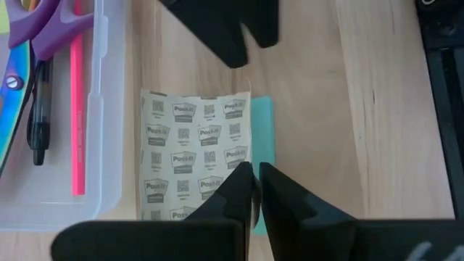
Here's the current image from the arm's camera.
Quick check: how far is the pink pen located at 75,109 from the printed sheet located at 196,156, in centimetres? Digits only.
9.5
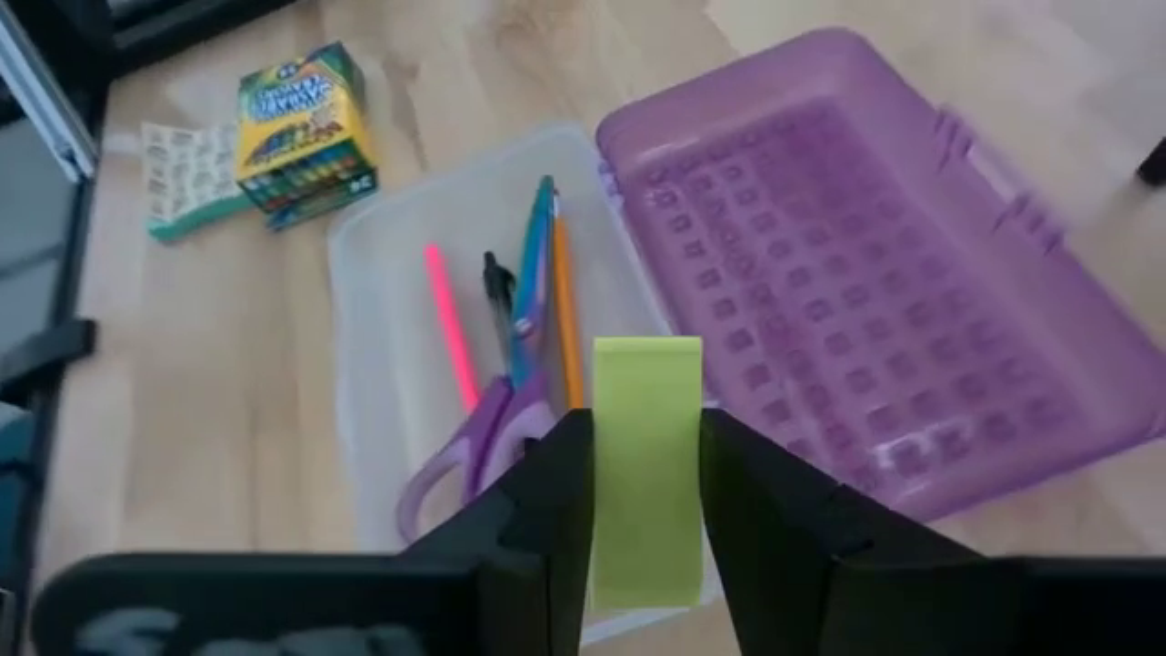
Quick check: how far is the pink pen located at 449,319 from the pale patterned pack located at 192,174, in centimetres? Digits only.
22.6
